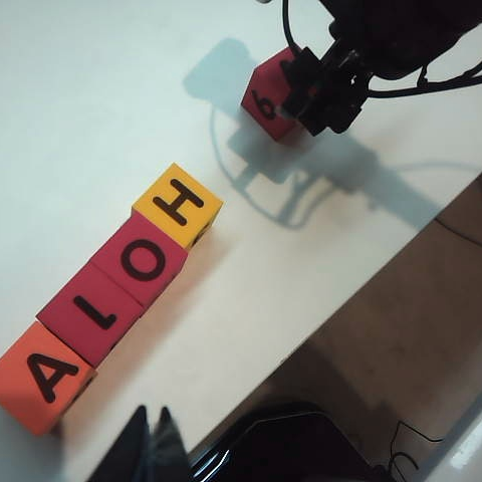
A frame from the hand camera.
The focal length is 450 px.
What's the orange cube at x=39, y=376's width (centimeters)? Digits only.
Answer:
5.2
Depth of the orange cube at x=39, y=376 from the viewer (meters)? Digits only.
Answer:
0.287
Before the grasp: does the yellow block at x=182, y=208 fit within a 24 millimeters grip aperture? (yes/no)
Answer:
no
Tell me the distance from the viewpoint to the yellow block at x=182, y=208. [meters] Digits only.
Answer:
0.341
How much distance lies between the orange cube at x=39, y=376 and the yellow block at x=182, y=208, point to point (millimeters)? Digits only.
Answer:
150
